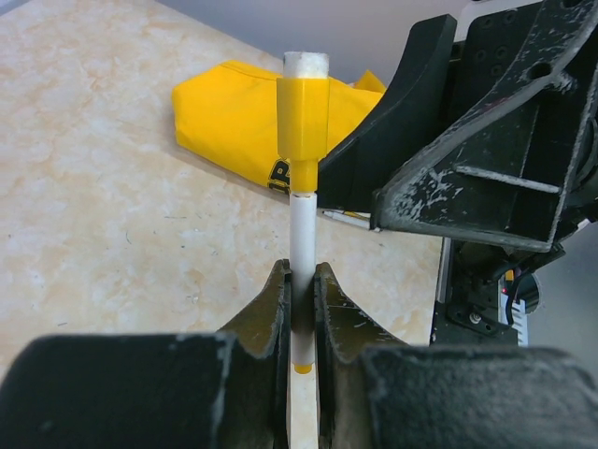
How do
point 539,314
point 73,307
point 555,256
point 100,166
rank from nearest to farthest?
point 73,307, point 555,256, point 100,166, point 539,314

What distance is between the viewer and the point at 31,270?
0.348 m

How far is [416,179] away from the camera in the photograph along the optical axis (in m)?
0.111

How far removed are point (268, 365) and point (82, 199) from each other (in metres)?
0.416

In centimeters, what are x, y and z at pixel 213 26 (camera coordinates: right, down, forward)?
(-16.6, -36.3, 66.3)

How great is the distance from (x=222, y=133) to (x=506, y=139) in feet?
1.210

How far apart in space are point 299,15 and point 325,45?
65 millimetres

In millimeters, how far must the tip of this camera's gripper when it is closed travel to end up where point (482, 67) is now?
123

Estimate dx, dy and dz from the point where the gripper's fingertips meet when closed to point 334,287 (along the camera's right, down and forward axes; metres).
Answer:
(0.009, 0.001, -0.034)

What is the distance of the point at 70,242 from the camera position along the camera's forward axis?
14.68 inches

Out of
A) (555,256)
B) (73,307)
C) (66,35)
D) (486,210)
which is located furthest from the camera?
(66,35)

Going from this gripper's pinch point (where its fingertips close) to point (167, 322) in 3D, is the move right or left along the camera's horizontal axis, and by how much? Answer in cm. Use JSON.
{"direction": "left", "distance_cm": 13.5}

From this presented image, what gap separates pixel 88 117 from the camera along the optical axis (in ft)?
1.515

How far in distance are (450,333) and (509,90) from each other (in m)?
0.373

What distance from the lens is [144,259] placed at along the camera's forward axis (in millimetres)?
385

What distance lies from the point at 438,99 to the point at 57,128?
45.4 cm

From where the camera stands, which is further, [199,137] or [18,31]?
[18,31]

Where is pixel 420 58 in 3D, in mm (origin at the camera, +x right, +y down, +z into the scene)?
(55, -79, 173)

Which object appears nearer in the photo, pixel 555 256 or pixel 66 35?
pixel 555 256

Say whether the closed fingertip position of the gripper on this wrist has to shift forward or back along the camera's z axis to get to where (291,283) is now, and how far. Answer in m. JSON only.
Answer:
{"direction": "back", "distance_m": 0.020}

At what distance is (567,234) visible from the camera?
374 millimetres

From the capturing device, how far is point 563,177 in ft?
0.438

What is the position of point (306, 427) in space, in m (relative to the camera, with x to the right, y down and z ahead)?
(0.002, 0.192, 0.343)

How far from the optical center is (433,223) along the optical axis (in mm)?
118

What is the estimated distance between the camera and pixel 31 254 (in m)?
0.356

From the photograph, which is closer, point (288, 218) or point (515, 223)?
point (515, 223)

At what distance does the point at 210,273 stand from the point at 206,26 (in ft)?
1.534
